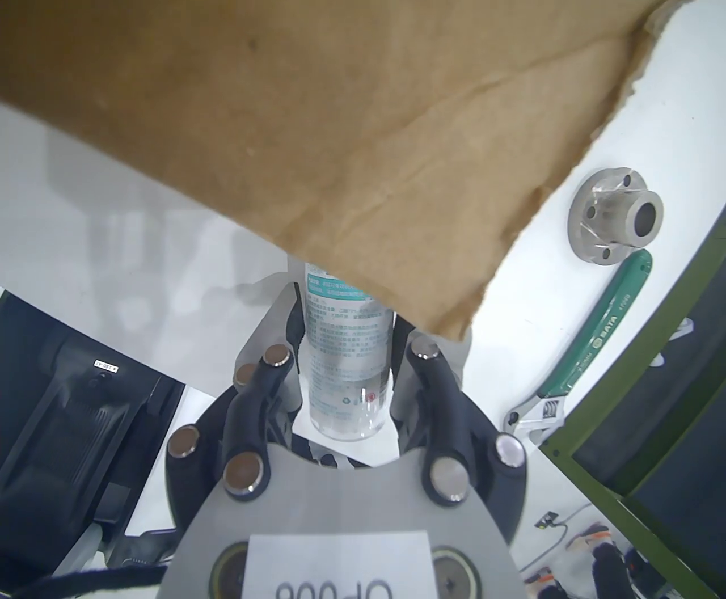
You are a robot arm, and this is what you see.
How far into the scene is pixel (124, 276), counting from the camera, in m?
Around 0.123 m.
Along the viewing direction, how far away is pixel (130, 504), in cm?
About 45.6 cm from the camera.
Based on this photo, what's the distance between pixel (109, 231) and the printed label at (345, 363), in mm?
It comes to 118 mm.
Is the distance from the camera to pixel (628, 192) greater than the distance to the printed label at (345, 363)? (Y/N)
Y.
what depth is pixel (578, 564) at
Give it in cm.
Somewhere near 167.8 cm.
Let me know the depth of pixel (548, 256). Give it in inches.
It's about 6.1 in away.
